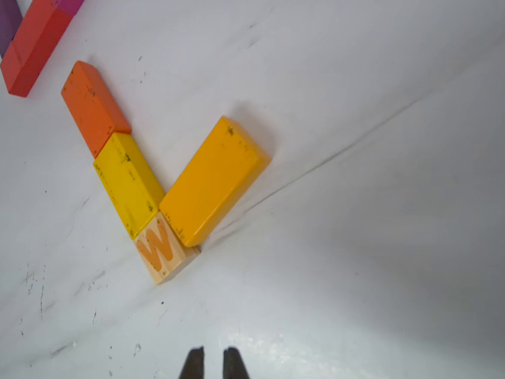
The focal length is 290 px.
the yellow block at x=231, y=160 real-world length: 6.1 centimetres
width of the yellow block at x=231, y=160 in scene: 3.1 centimetres
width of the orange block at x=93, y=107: 3.1 centimetres
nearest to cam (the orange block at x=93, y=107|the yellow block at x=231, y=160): the yellow block
